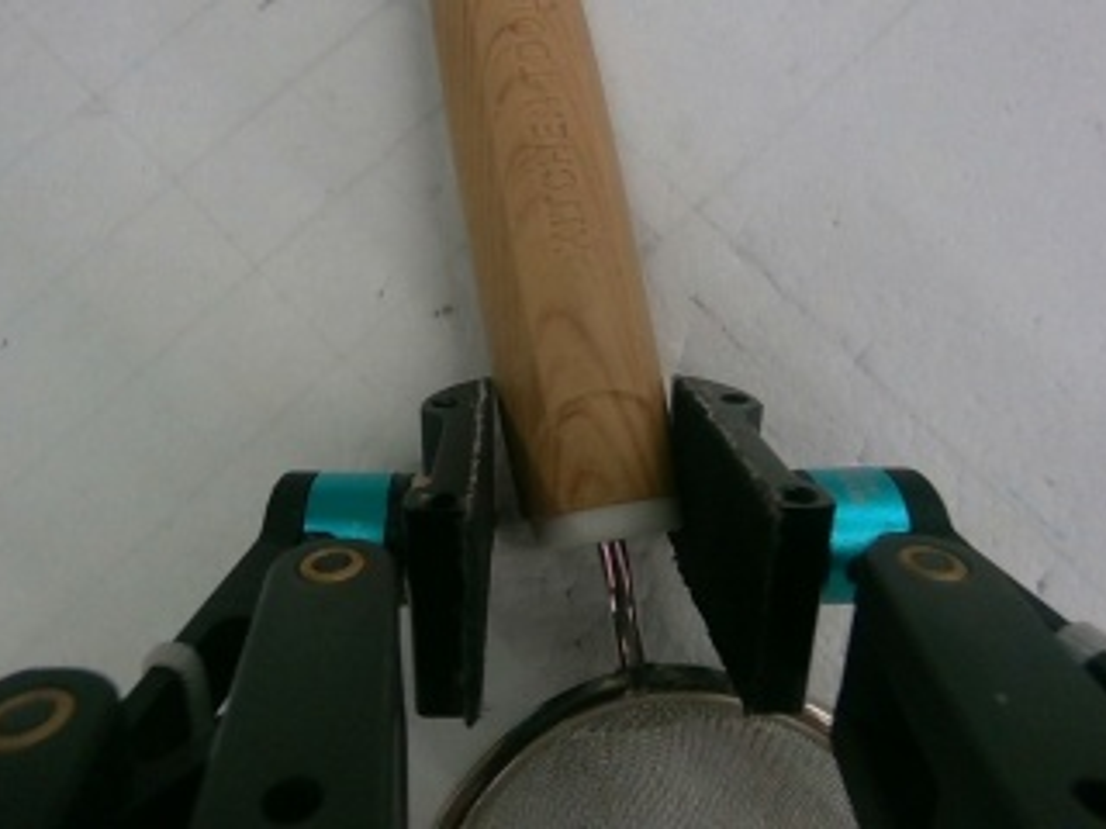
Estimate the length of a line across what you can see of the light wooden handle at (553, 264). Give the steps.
Real span ≈ 2.2 cm
Opposite edges: (479, 278), (635, 249)
Span in pixels = √((635 − 479)² + (278 − 249)²) = 159 px
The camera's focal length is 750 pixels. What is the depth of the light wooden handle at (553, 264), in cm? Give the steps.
Distance = focal length × real span ÷ span in pixels = 750 × 2.2 ÷ 159 = 10.4 cm
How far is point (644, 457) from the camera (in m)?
0.09
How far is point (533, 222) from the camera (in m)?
0.10
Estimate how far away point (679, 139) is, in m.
0.12
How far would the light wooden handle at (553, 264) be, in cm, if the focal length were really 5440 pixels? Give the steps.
Distance = focal length × real span ÷ span in pixels = 5440 × 2.2 ÷ 159 = 75.3 cm
